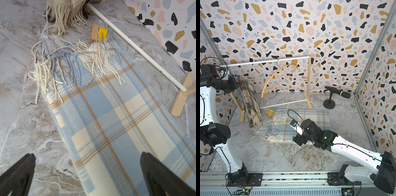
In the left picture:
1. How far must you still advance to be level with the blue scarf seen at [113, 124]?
6.7 in
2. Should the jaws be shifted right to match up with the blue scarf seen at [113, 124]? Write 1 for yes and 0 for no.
1
